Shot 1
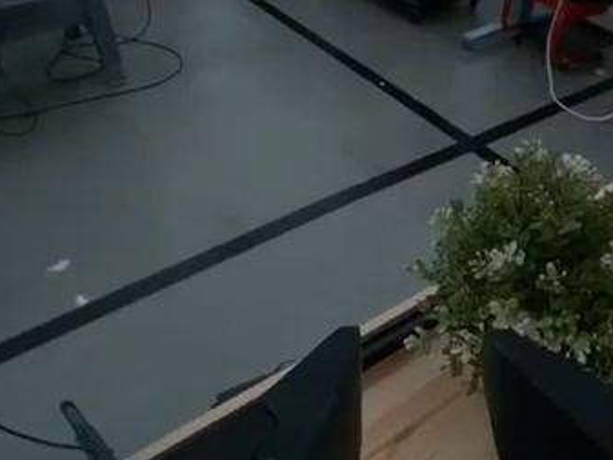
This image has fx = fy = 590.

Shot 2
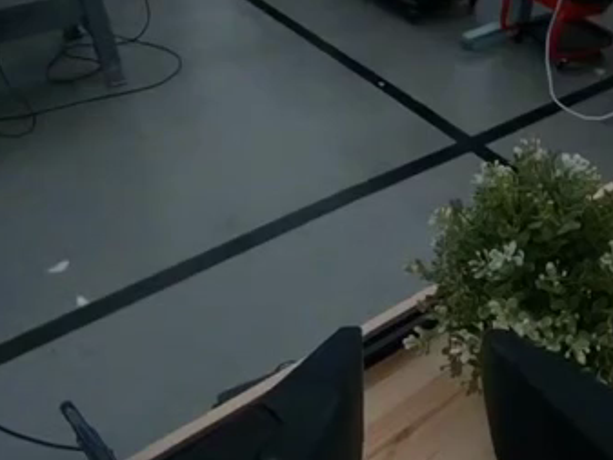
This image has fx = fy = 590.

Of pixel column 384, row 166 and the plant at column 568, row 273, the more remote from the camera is pixel column 384, row 166.
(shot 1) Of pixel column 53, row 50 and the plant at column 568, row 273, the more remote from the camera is pixel column 53, row 50.
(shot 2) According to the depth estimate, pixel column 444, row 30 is 10.2 ft from the camera.
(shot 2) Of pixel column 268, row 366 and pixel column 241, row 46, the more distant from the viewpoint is pixel column 241, row 46.
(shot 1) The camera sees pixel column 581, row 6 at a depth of 8.6 ft.
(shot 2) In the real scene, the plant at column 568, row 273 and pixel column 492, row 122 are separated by 7.3 ft, point to point.
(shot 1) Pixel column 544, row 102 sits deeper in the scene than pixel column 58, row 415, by 3.4 ft.
